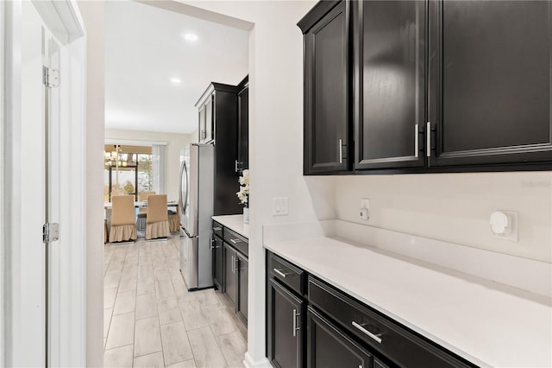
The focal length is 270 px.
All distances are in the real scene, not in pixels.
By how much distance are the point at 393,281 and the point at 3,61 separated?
1404 mm

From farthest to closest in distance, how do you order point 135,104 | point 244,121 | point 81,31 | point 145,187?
1. point 145,187
2. point 135,104
3. point 244,121
4. point 81,31

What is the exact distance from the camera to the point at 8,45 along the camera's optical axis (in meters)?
0.62

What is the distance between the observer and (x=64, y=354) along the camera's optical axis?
1.31 m

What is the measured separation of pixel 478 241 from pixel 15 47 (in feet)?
5.58

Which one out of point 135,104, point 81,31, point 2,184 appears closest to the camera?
point 2,184

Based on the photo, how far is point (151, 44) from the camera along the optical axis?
2777 millimetres

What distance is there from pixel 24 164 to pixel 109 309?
223cm

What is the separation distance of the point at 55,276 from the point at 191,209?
6.61ft

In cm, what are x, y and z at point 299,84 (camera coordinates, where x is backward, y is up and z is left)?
(-192, 70, -17)

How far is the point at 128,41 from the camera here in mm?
2711

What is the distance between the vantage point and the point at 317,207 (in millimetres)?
2016

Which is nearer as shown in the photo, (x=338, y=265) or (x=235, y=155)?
(x=338, y=265)

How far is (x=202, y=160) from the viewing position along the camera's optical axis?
3.29m

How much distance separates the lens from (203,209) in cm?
331

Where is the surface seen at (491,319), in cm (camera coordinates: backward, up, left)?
(-84, -42, -67)

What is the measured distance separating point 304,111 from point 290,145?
0.86 ft

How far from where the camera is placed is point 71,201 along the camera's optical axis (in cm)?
133

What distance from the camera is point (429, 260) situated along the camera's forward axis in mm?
1401

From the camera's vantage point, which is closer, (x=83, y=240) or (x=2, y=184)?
(x=2, y=184)

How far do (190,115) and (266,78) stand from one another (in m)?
4.52

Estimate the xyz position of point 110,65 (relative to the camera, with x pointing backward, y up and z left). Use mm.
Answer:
(-3275, 1421, 1979)

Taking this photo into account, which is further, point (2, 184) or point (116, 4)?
point (116, 4)
